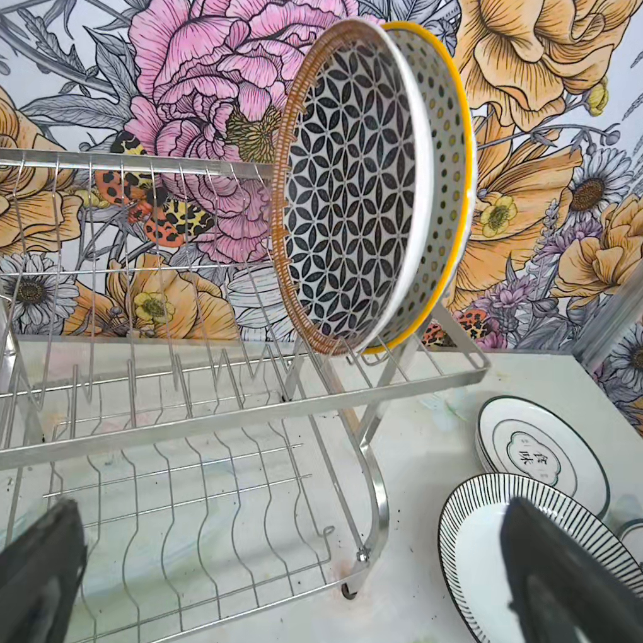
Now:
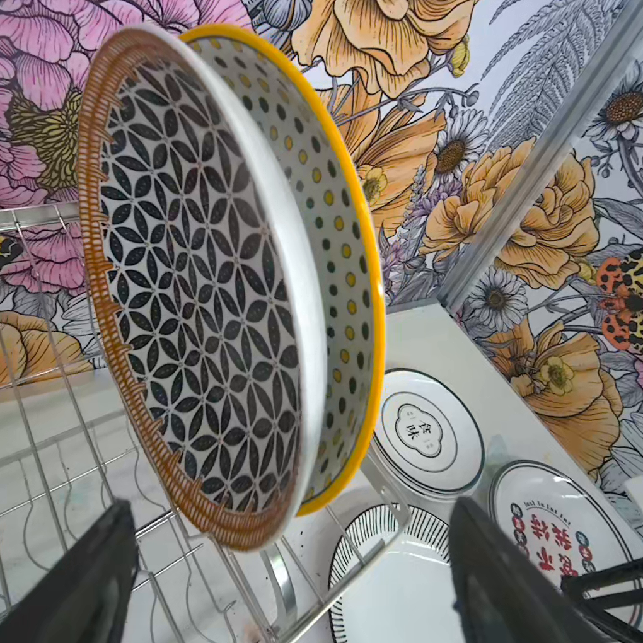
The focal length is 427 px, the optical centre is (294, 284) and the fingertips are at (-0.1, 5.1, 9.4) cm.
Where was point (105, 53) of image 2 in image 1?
[314, 50]
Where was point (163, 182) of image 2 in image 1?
[333, 139]
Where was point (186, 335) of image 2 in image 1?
[333, 249]
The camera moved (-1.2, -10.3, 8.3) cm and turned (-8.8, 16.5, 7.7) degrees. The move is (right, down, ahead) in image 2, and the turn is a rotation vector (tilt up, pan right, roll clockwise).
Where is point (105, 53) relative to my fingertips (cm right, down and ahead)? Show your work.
Same point in image 1: (314, 50)
Lens distortion: small, but non-square pixels can throw off triangulation
Depth: about 17.3 cm
Right of the camera: about -7.7 cm
Down from the camera: about -8.8 cm
From the fingertips = (right, down, depth) - fingertips = (-7.7, -8.8, 17.3) - (-0.1, 5.1, 9.4) = (-7.6, -13.9, 7.9) cm
Is that point where the fingertips would close? no
